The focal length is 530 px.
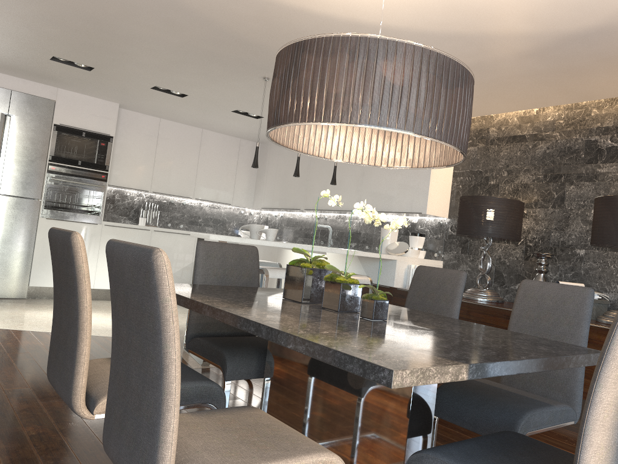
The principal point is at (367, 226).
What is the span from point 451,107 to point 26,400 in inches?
107

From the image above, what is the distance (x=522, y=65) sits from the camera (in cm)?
391

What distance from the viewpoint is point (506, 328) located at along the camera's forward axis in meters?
4.27

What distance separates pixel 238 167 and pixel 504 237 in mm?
4784

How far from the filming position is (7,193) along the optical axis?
598 centimetres

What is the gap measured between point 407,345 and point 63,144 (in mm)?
6272

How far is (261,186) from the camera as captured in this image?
819 centimetres

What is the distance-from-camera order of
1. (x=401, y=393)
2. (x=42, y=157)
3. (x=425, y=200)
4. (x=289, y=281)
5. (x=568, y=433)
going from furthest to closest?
(x=42, y=157)
(x=425, y=200)
(x=568, y=433)
(x=289, y=281)
(x=401, y=393)

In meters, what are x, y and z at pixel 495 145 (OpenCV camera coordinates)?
(1.31, -0.83, 5.42)

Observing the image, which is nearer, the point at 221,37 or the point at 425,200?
the point at 221,37

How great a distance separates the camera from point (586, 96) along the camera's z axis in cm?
442

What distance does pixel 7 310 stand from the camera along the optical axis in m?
5.34

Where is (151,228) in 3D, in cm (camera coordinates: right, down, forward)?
(-287, 3, 705)

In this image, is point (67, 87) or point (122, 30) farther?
point (67, 87)

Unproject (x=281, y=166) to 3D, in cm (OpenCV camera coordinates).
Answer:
(-126, -89, 781)

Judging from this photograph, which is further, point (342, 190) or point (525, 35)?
point (342, 190)

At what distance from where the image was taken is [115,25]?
406cm

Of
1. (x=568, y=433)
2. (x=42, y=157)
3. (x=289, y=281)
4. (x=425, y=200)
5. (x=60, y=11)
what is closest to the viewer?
(x=289, y=281)

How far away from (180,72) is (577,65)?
3.55 meters

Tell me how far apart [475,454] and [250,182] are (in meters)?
7.24

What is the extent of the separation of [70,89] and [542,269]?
5674 millimetres

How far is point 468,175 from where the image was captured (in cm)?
564

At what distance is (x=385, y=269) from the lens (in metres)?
5.39
